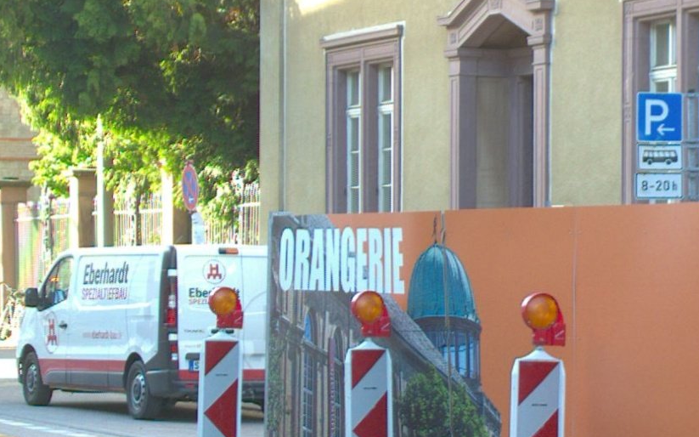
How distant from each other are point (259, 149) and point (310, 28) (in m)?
3.97

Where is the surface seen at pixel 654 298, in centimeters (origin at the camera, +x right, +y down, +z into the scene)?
(163, 43, 1557)

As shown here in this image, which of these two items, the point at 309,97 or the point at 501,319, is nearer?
the point at 501,319

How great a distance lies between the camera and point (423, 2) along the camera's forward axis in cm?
3744

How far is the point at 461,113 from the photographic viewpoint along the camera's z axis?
3621 centimetres

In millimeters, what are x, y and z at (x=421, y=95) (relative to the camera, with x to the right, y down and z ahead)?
(930, -1565, 37334)

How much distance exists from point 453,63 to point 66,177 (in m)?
20.7

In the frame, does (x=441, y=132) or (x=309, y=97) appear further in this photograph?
(x=309, y=97)

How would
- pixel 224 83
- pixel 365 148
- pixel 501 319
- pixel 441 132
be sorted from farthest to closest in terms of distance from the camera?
1. pixel 224 83
2. pixel 365 148
3. pixel 441 132
4. pixel 501 319

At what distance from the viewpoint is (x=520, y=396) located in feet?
55.2

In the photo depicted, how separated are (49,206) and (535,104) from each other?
2254 cm

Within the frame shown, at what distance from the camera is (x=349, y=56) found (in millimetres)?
39739

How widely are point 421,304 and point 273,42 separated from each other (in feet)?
85.3

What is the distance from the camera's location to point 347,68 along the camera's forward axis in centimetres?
3983

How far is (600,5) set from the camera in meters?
32.6

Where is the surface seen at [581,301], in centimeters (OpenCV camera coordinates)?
(129, 46, 1621)

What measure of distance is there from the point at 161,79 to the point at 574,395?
29108 mm

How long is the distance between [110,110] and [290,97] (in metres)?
3.29

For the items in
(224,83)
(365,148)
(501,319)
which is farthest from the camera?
(224,83)

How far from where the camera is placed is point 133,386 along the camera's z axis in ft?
109

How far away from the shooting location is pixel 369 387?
18.1 metres

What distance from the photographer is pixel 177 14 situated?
1654 inches
